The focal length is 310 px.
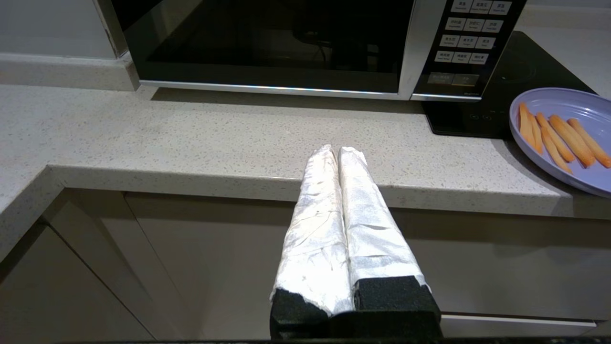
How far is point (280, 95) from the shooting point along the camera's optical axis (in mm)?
477

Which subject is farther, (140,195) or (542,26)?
(542,26)

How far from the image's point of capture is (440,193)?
353 millimetres

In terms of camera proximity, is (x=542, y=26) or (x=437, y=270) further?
(x=542, y=26)

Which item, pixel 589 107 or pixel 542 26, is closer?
pixel 589 107

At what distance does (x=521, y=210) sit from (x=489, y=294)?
211 millimetres

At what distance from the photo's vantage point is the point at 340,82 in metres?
0.420

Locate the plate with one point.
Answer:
(568,144)

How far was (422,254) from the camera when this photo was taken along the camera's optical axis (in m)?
0.441

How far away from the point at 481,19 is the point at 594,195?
0.233 metres

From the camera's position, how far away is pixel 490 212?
0.376m

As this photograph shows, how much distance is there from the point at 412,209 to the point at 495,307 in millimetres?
301

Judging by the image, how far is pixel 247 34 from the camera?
0.389 metres

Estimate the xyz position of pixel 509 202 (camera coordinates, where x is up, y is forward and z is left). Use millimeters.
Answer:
(-31, 353, -233)

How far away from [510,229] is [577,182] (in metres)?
0.091

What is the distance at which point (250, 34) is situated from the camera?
0.388 m

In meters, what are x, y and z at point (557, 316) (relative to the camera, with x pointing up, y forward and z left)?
(-0.242, 0.532, -0.435)

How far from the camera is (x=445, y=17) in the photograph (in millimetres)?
359
